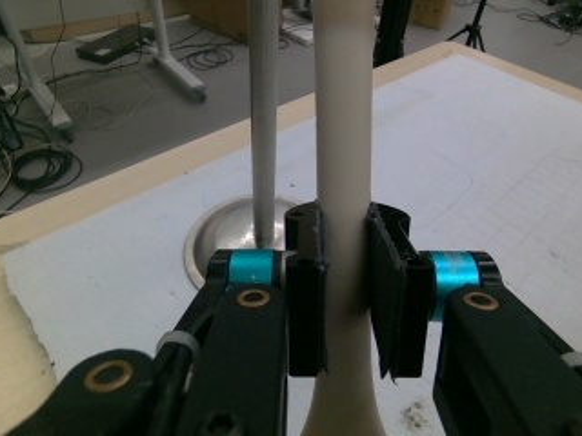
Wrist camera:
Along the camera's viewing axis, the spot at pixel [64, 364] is 29.0 centimeters out.
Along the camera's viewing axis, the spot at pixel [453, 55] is 78.5 centimeters out.
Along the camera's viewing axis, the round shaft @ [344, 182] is 8.5 centimeters out.
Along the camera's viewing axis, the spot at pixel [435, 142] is 52.8 centimeters out.
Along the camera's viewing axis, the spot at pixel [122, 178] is 46.7 centimeters out.
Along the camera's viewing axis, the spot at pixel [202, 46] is 226.9 centimeters out.
